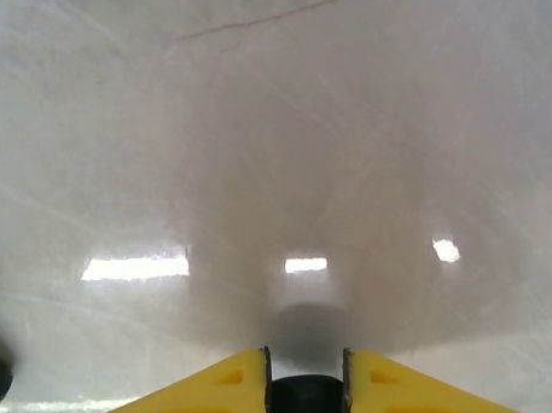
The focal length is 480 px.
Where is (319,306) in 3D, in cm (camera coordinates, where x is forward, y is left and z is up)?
(9.4, -0.9, -2.0)

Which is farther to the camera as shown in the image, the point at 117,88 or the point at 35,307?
the point at 35,307

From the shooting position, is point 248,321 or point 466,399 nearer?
point 466,399

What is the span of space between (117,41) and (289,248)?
45mm

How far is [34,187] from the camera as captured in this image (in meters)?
0.09

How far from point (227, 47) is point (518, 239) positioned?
62mm

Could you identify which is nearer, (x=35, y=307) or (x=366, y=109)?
(x=366, y=109)

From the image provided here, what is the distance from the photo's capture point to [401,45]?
0.07 meters

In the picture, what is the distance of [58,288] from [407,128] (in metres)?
0.07

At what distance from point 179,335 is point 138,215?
0.03 metres

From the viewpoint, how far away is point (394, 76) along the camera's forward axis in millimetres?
73

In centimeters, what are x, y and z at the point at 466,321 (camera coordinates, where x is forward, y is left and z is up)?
(9.4, -3.9, -2.3)

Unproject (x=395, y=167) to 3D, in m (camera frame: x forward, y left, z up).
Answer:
(0.080, -0.020, 0.007)

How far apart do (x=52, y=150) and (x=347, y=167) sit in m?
0.05

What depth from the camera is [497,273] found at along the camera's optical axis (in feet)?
0.29

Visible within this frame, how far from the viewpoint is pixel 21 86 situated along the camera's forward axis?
77mm

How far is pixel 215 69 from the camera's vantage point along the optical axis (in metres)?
0.07

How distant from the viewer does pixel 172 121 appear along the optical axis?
0.256ft

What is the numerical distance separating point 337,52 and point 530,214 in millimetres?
45

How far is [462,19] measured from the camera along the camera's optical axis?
6.9cm

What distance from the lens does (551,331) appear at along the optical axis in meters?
0.09
